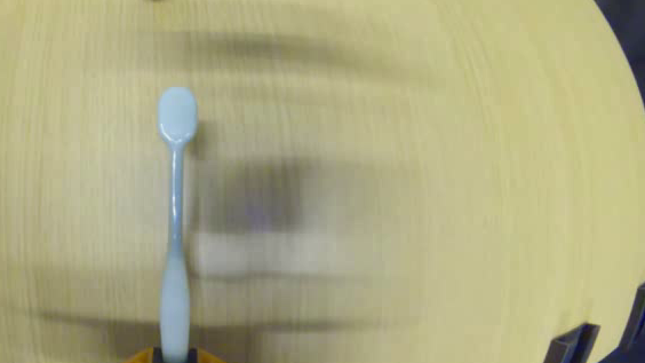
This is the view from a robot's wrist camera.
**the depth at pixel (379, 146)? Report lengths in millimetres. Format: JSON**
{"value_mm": 189}

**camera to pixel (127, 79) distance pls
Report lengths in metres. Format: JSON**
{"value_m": 0.165}

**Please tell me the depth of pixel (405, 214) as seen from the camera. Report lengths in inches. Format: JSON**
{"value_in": 7.3}

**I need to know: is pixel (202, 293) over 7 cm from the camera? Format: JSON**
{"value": true}

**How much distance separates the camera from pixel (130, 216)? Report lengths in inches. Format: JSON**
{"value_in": 6.0}

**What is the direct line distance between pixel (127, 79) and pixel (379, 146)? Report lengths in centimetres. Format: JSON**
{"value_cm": 13.1}

